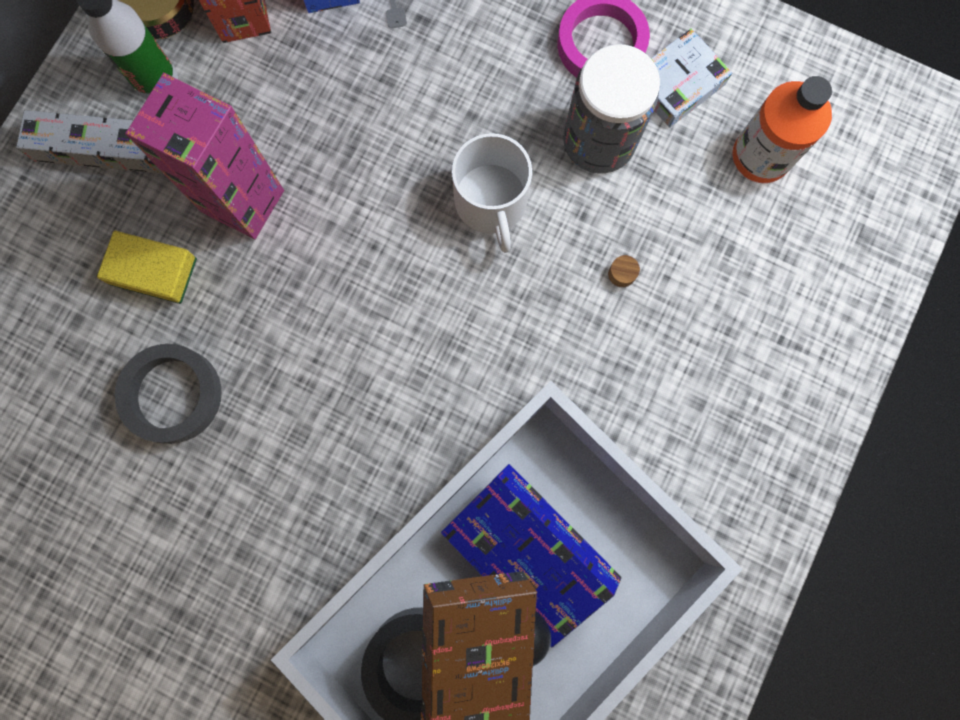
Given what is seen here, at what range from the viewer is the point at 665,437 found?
0.863 metres

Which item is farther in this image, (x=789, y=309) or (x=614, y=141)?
(x=789, y=309)

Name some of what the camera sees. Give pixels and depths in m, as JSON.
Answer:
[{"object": "box", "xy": [81, 142], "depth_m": 0.877}]

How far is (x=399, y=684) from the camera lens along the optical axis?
816mm

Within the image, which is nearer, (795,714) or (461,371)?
(461,371)

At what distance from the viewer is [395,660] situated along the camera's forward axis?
820 mm

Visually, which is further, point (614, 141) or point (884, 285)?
point (884, 285)

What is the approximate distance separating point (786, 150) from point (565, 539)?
463mm

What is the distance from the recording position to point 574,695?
814mm

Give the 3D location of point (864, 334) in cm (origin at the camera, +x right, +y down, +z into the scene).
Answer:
(42.9, -2.8, 88.3)

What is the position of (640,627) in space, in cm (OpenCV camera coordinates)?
(16.8, 27.9, 82.6)

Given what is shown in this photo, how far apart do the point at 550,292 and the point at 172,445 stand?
447 mm

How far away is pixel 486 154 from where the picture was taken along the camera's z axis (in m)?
0.882

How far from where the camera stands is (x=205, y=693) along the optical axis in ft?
2.677

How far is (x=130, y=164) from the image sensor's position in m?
0.892

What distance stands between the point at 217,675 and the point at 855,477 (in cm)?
148.3

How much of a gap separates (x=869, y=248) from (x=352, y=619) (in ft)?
2.310

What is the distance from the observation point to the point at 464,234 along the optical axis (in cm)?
90.1
